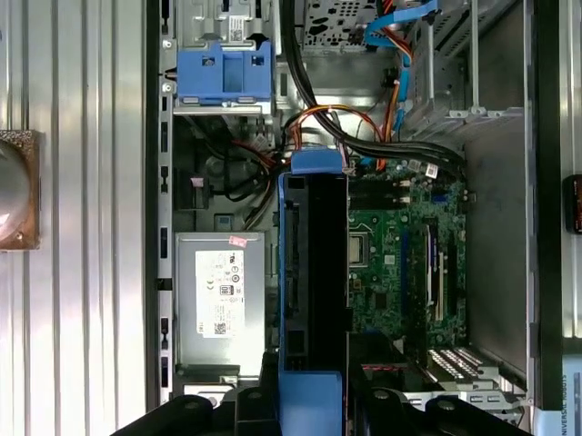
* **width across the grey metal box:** 7.9cm
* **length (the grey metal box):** 11.7cm
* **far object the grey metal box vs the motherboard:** the motherboard
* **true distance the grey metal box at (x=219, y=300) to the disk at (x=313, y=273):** 21.2cm
